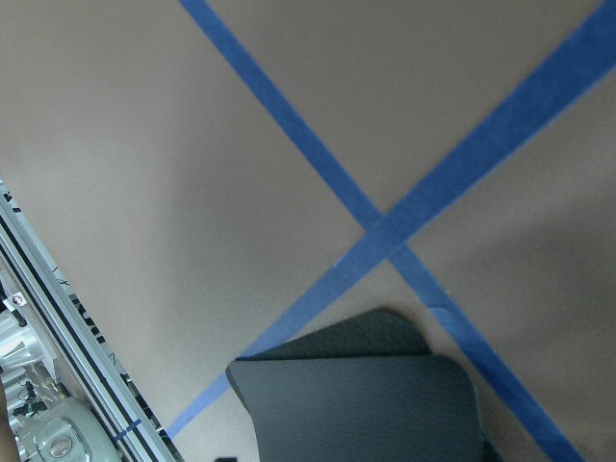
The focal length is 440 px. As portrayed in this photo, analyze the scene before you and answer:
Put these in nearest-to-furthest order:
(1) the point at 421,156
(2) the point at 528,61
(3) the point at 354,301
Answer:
(2) the point at 528,61 → (1) the point at 421,156 → (3) the point at 354,301

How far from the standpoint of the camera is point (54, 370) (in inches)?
40.53

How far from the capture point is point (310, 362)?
0.195m

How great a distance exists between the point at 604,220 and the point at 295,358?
146 millimetres

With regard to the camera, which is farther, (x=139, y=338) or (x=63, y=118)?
(x=139, y=338)

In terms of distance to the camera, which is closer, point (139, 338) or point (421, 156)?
point (421, 156)

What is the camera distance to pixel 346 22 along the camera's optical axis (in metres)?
0.120

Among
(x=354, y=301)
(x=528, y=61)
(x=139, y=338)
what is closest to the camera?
(x=528, y=61)

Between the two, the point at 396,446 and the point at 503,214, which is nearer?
the point at 503,214

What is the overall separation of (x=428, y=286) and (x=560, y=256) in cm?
4.0

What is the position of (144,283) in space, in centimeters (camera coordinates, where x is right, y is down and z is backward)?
(-11.6, 3.9, -31.6)

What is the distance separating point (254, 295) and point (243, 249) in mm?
25

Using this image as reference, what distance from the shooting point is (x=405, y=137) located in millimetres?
121

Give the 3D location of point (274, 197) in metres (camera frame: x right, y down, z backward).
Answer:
(-0.013, -0.012, -0.173)

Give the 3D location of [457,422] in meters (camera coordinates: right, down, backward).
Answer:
(0.048, 0.062, -0.142)

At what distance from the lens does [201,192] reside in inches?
8.28

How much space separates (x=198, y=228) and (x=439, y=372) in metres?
0.138

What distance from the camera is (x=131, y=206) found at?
0.910ft

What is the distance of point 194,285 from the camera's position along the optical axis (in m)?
0.257

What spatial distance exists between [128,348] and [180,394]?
0.087m

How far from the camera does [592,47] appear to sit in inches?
3.33

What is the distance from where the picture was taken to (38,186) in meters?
0.412

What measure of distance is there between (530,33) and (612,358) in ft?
0.255
